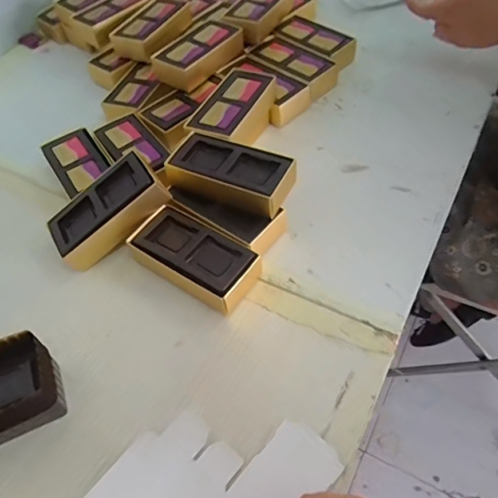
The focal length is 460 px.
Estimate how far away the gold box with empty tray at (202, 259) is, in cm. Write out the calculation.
Opposite edges: (141, 225), (249, 290)
Real span ≈ 11.6 cm
Span in pixels = √((249 − 141)² + (290 − 225)²) = 126 px
Distance from the camera = focal length × real span ÷ span in pixels = 460 × 11.6 ÷ 126 = 42.3 cm
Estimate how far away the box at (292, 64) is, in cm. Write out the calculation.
Opposite edges: (267, 39), (332, 88)
Real span ≈ 10.5 cm
Span in pixels = √((332 − 267)² + (88 − 39)²) = 81 px
Distance from the camera = focal length × real span ÷ span in pixels = 460 × 10.5 ÷ 81 = 59.6 cm
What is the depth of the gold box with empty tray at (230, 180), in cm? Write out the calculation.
Opposite edges: (172, 153), (289, 192)
Real span ≈ 11.9 cm
Span in pixels = √((289 − 172)² + (192 − 153)²) = 123 px
Distance from the camera = focal length × real span ÷ span in pixels = 460 × 11.9 ÷ 123 = 44.5 cm
